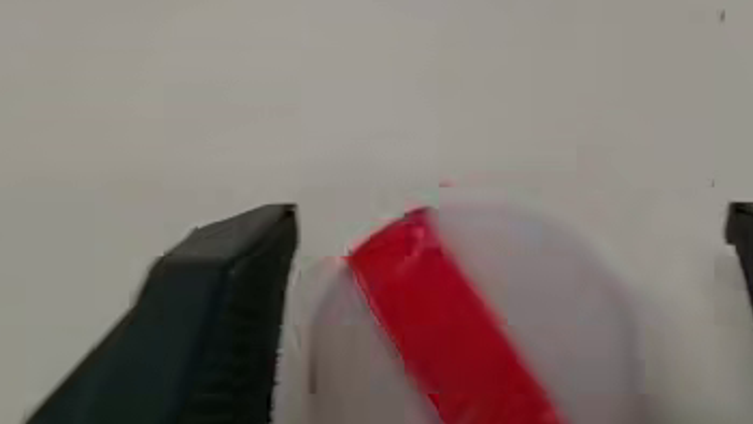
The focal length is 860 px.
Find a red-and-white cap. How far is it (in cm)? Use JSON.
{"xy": [472, 379], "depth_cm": 8.8}
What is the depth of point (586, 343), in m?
0.09
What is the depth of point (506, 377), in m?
0.09
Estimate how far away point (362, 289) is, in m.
0.09
